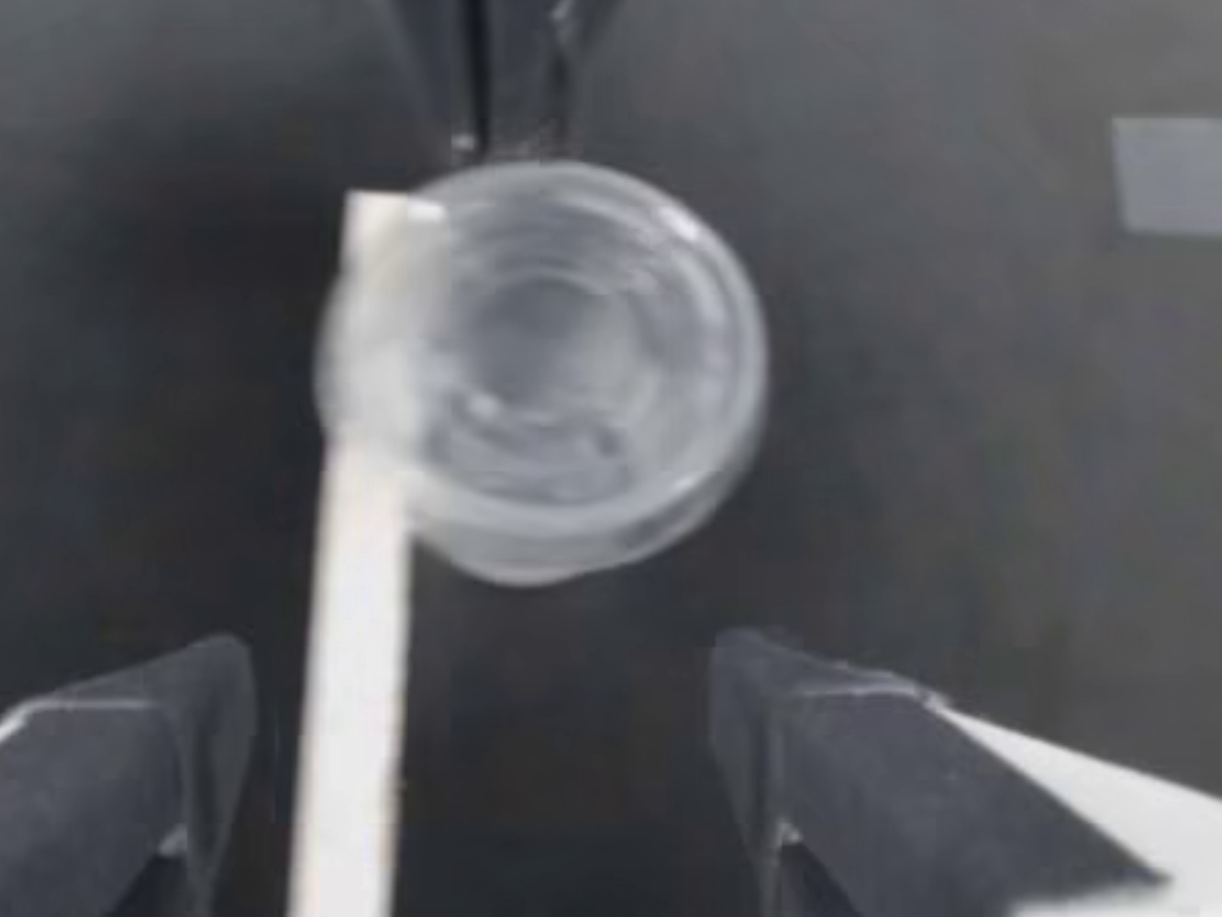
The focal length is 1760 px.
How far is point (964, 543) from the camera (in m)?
0.218
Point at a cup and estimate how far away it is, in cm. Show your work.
Location: (549, 373)
Edge pixels: (395, 248), (718, 505)
Size in pixels = sqrt((718 - 395)**2 + (505 - 248)**2) = 413 px
Real size ~ 4.4 cm
Distance = focal length * real size / size in pixels = 1760 * 4.4 / 413 = 18.8 cm
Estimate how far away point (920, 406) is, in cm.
22.4
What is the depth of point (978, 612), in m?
0.214
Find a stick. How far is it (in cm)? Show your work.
Location: (348, 769)
Edge pixels: (295, 822), (394, 829)
Size in pixels = sqrt((394 - 295)**2 + (829 - 822)**2) = 99 px
Real size ~ 1.1 cm
Distance = focal length * real size / size in pixels = 1760 * 1.1 / 99 = 19.6 cm
